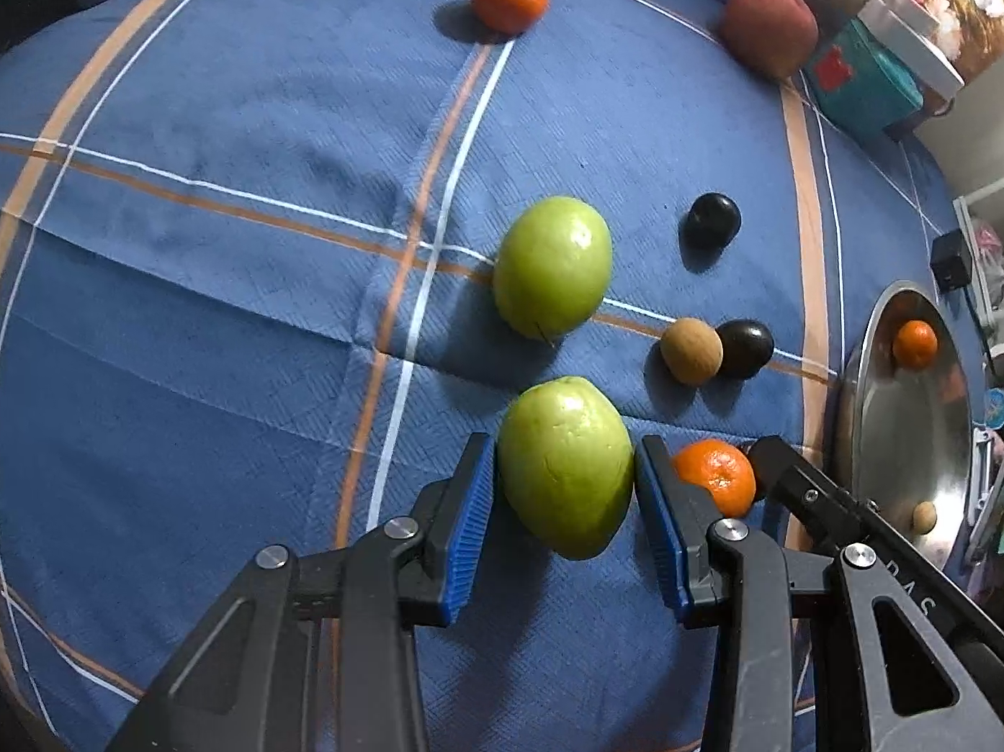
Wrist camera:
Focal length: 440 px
### Is the green apple broader than 2 centimeters?
A) No B) Yes
B

### depth relative to the camera, the teal box at (866, 83) vs the orange at (718, 475): farther or closer?
A) closer B) farther
B

### If we moved the orange at (718, 475) instead of the camera, which way sideways would it need to go to be horizontally centred in the photo?
A) right B) left
B

### in the image, relative to the brown fruit at (688, 350), is the teal box at (866, 83) left or right?
A) left B) right
B

